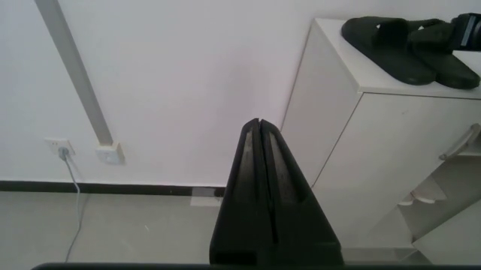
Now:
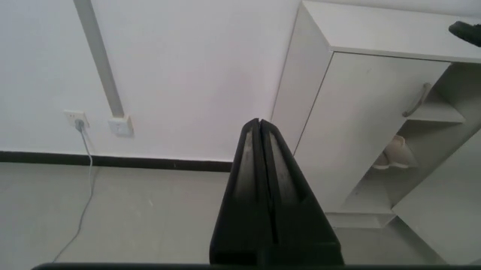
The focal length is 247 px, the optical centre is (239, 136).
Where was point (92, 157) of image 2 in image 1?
[78, 185]
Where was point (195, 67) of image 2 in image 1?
[190, 91]
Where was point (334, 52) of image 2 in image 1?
[364, 93]
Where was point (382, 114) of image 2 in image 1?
[416, 157]
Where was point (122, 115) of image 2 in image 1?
[111, 143]
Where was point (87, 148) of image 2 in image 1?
[73, 175]
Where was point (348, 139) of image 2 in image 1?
[371, 182]
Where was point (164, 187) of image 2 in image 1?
[160, 217]
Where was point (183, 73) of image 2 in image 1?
[176, 99]
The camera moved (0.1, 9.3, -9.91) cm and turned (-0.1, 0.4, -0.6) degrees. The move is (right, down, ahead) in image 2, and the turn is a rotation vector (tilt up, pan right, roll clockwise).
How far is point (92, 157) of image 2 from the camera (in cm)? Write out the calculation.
Same point in image 1: (78, 185)
Lens distortion: small
Corrected for the turn = (78, 185) rotated by (0.1, -0.4, 0.6) degrees = (75, 183)
Shift in y = 183 - 157 = 26 px
Pixels from centre = 183 - 136 = 47 px
Depth = (focal length * move down - pixels from centre * move ahead) / shift = (247 * 9.3 - 47 * (-9.91)) / 26 = (2297.1 - (-465.77)) / 26 = 2762.87 / 26 = 106.3 cm
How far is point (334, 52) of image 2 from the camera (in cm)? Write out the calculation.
Same point in image 1: (364, 93)
Lens distortion: small
Corrected for the turn = (364, 93) rotated by (0.1, -0.4, 0.6) degrees = (362, 94)
Shift in y = 94 - 52 = 42 px
Pixels from centre = 94 - 136 = -42 px
Depth = (focal length * move down - pixels from centre * move ahead) / shift = (247 * 9.3 - (-42) * (-9.91)) / 42 = (2297.1 - 416.22) / 42 = 1880.88 / 42 = 44.8 cm
